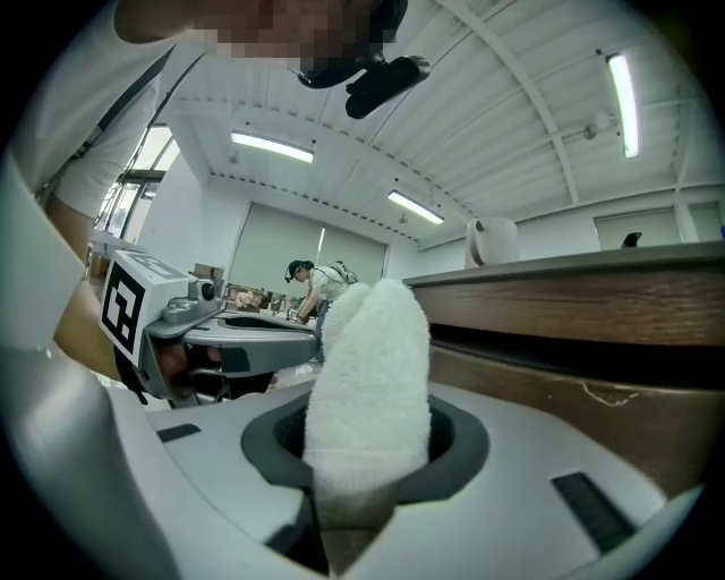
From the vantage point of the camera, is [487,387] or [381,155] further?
[381,155]

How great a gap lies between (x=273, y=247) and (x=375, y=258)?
9.014 ft

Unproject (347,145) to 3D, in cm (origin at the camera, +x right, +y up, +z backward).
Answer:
(-25.2, 210.6, -204.7)

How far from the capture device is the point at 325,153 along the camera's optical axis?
235.5 centimetres

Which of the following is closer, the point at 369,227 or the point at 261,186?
the point at 261,186

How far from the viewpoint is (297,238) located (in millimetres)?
4000

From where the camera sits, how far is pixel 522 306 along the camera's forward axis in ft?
0.448

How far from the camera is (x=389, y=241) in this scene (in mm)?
4836

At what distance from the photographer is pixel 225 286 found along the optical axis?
3.165 meters

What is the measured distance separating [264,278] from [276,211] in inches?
65.61

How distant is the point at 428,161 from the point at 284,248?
3524 millimetres

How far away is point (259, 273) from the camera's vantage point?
3.654 metres

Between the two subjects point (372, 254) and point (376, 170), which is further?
point (372, 254)

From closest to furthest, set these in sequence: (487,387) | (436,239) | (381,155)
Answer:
(487,387), (381,155), (436,239)

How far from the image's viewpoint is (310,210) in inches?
154.14

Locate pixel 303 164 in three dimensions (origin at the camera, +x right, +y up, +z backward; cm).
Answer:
(-113.8, 232.7, -265.7)

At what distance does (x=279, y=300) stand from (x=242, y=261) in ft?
4.150

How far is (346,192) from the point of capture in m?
3.383

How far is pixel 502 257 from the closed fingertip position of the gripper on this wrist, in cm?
23.2

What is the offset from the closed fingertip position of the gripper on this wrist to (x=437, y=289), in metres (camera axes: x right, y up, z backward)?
(0.116, 0.055, -0.137)

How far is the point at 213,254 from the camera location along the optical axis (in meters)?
3.043

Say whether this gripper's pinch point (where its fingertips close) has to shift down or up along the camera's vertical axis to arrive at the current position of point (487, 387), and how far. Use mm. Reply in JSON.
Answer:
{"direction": "down", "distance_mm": 52}

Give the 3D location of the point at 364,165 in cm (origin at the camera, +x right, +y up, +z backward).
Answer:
(-0.7, 214.9, -257.7)

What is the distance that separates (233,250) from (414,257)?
193.69 inches

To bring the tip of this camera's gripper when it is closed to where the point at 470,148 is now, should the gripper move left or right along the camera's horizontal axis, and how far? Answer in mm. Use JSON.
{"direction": "right", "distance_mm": 1488}

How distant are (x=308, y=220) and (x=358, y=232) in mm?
1343

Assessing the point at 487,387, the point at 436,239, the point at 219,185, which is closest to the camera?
the point at 487,387
